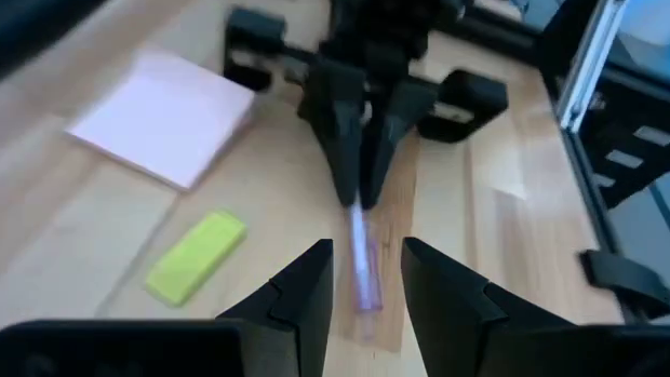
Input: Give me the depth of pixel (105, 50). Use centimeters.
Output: 24.9 cm
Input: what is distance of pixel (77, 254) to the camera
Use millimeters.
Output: 158 mm
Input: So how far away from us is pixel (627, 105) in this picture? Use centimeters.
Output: 42.0 cm
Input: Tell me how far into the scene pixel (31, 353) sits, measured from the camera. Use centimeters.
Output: 3.4 cm
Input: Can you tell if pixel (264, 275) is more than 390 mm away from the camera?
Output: No
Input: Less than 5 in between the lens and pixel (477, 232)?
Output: No
